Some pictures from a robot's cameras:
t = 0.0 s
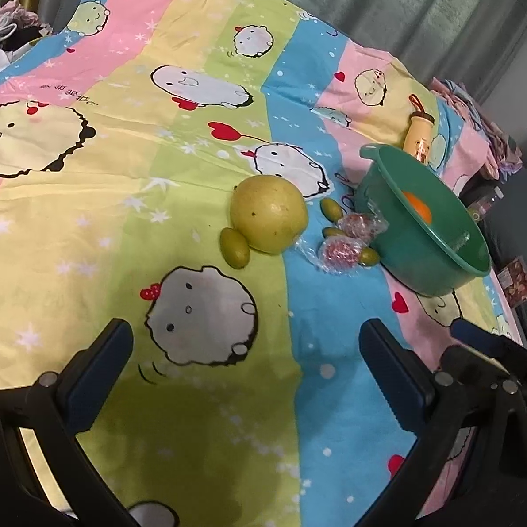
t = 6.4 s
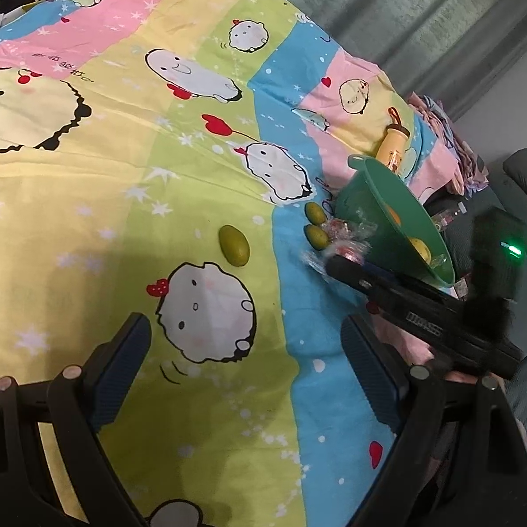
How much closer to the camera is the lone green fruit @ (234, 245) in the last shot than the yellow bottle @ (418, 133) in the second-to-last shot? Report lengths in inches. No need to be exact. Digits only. 12
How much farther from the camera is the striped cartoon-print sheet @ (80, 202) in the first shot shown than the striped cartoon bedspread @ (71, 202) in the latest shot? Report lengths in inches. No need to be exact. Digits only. 1
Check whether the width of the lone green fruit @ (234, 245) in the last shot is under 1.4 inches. yes
